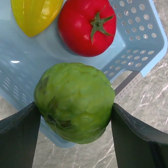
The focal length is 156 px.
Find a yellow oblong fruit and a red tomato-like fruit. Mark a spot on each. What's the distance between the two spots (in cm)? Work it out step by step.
Yellow oblong fruit: pixel (35, 14), depth ≈ 18.2 cm
Red tomato-like fruit: pixel (87, 25), depth ≈ 18.7 cm
Gap in the image plane ≈ 6.3 cm
Depth gap = 18.7 − 18.2 = 0.5 cm
Distance = √(gap in the image plane² + depth gap²) = √(6.3² + 0.5²) = 6.3 cm
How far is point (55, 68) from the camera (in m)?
0.127
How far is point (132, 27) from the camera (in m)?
0.247
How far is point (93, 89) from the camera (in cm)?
11.9
